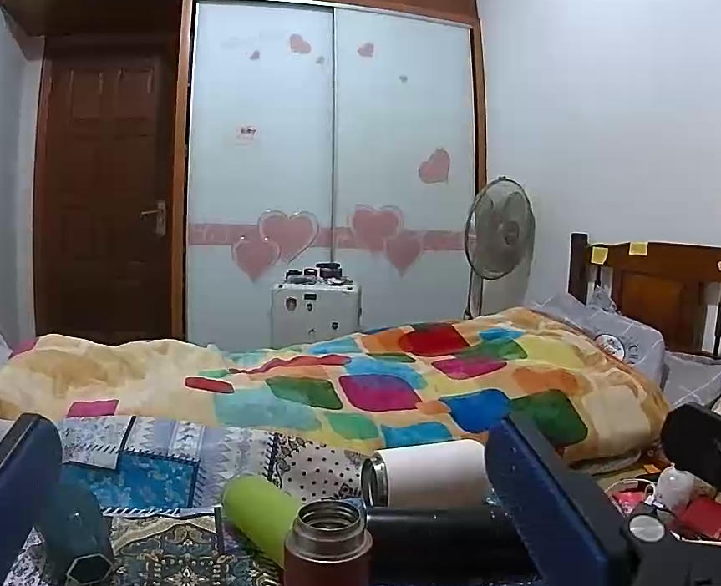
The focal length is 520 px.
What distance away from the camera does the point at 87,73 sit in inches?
100.52

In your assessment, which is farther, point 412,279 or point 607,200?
point 412,279

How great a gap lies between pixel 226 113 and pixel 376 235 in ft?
3.065

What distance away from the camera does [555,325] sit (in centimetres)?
148.2

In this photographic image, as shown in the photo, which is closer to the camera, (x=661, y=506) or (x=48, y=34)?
(x=661, y=506)

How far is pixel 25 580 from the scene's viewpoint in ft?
1.115

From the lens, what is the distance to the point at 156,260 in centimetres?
279.4

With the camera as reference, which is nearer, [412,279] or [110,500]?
[110,500]

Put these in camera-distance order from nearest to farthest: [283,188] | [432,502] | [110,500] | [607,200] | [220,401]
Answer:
[432,502]
[110,500]
[220,401]
[607,200]
[283,188]

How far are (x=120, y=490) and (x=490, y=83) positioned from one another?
255.2cm

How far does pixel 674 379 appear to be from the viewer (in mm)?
1243

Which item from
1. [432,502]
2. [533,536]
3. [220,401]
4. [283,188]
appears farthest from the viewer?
[283,188]

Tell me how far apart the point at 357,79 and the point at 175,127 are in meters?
0.922

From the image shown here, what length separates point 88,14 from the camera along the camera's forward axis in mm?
2223

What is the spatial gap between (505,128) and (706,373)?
5.286 feet

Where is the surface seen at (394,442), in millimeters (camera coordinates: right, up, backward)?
(66, -266, -891)

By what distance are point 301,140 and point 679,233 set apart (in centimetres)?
171.6

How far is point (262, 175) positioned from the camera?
2346 millimetres

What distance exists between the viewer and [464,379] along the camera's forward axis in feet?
3.851

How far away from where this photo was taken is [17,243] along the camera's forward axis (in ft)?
8.311

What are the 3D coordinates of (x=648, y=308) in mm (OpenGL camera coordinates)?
(979, -60, -1538)

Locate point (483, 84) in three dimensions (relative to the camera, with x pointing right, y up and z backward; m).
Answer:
(0.694, 1.103, -2.564)

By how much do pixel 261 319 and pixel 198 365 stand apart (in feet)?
4.058
